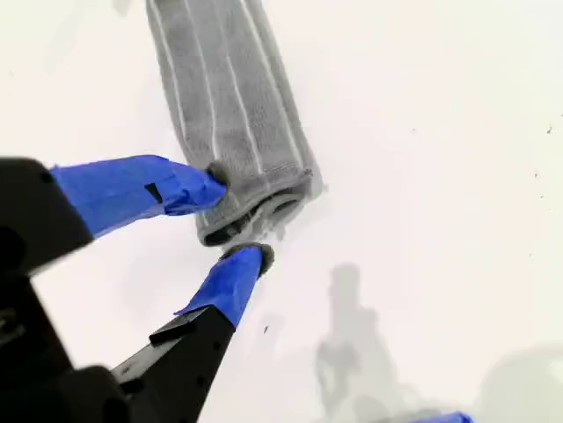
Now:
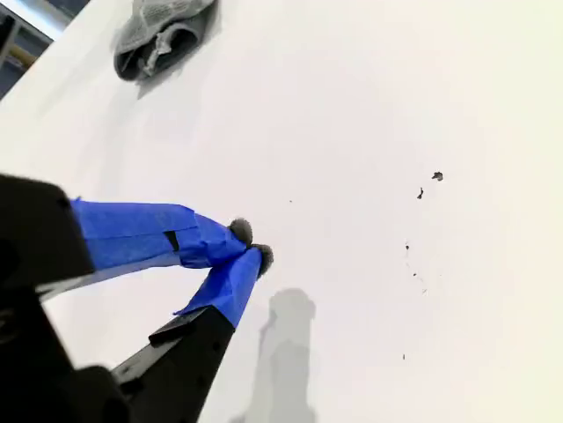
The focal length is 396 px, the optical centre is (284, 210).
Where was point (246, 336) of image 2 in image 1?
[391, 241]
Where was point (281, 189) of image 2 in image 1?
[405, 120]
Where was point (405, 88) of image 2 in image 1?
[530, 27]
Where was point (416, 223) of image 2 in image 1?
[543, 157]
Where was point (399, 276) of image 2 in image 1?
[529, 198]
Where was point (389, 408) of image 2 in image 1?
[522, 286]
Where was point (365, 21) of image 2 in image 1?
out of view
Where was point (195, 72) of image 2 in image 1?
out of view
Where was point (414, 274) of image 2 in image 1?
[542, 197]
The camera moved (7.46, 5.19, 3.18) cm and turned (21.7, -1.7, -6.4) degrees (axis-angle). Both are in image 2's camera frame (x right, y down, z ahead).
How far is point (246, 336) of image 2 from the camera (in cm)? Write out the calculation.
Same point in image 1: (391, 241)
Lens distortion: small
With the camera's turn undone = (391, 241) rotated by (-21.7, 1.7, 6.4) degrees = (403, 420)
Disparity in x = 403 - 246 = 157 px
Pixels from centre = 403 - 284 = 119 px
Depth = (focal length · move right - pixels from centre · move ahead) / disparity = (396 · 7.46 - 119 · 3.18) / 157 = (2954.16 - 378.42) / 157 = 2575.74 / 157 = 16.4 cm
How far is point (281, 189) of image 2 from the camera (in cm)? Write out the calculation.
Same point in image 1: (405, 120)
Lens distortion: small
With the camera's turn undone = (405, 120) rotated by (-21.7, 1.7, 6.4) degrees = (418, 286)
Disparity in x = 418 - 281 = 137 px
Pixels from centre = 418 - 284 = 134 px
Depth = (focal length · move right - pixels from centre · move ahead) / disparity = (396 · 7.46 - 134 · 3.18) / 137 = (2954.16 - 426.12) / 137 = 2528.04 / 137 = 18.5 cm
